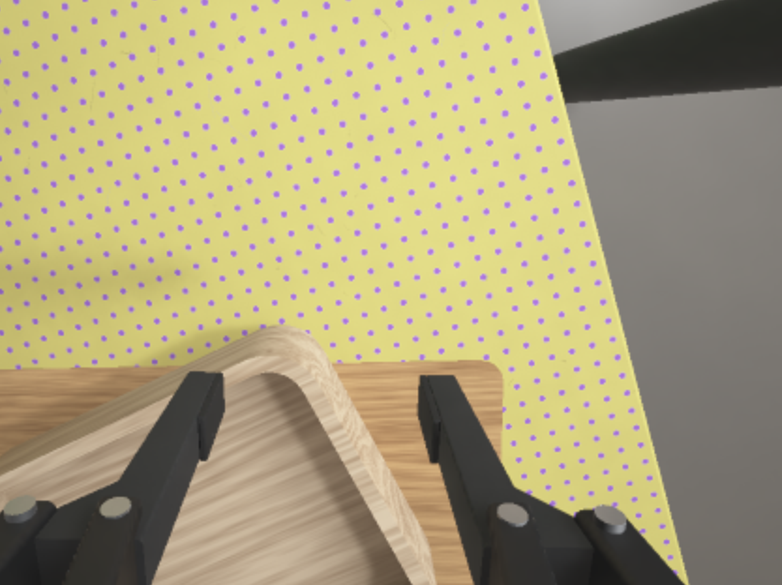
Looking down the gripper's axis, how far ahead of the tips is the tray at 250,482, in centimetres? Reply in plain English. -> Depth-wise, along the approach, the tray at 250,482 lies in front of the fingers by 11.6 centimetres.
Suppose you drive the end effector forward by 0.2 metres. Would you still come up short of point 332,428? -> Nope
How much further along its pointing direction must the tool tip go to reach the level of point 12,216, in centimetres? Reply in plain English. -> Along the tool axis, point 12,216 sits beyond the tool tip by 12.7 centimetres.
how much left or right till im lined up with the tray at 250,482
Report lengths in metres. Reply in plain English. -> The side-to-side move that centers the gripper on the tray at 250,482 is 0.039 metres left.
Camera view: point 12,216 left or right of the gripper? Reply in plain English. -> From the hand's current position, point 12,216 is to the left.
